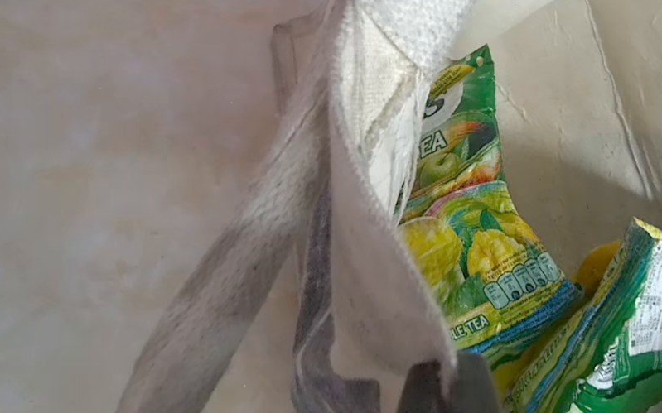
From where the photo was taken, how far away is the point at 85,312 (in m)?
0.327

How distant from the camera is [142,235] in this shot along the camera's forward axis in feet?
1.116

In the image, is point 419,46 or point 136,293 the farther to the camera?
point 136,293

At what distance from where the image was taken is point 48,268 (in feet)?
1.071

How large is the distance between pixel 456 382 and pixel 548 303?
7.18 inches

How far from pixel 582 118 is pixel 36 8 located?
1.074 ft

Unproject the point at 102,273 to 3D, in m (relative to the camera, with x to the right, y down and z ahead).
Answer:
(-0.114, 0.028, 0.332)

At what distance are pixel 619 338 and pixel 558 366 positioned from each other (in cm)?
2.8

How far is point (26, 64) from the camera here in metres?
0.342

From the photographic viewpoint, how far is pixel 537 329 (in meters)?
0.252

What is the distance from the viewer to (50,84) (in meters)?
0.343

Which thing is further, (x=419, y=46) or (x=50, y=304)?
(x=50, y=304)

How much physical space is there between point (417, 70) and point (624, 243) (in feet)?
0.585

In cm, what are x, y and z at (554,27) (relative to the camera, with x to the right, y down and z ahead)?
(13.4, -9.9, 30.4)

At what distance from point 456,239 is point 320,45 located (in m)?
0.168

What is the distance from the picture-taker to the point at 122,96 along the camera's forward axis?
0.352 m

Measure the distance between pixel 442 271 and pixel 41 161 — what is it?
0.727 feet

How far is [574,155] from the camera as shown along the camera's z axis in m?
0.322

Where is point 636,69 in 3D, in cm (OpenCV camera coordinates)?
(16.4, -6.7, 26.8)

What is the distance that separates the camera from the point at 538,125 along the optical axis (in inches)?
13.27
